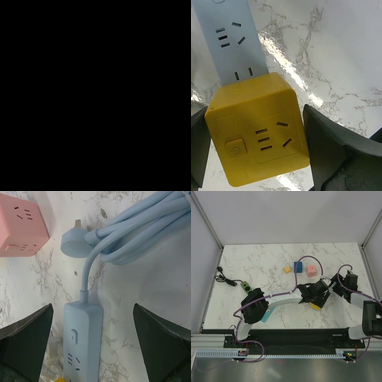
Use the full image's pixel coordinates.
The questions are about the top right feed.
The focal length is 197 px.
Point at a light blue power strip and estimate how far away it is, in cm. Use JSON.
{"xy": [230, 26], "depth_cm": 16.4}
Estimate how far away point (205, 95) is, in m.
0.202
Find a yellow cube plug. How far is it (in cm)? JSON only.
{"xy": [258, 133], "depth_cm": 12.4}
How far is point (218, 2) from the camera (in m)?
0.158
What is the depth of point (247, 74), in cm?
17.5
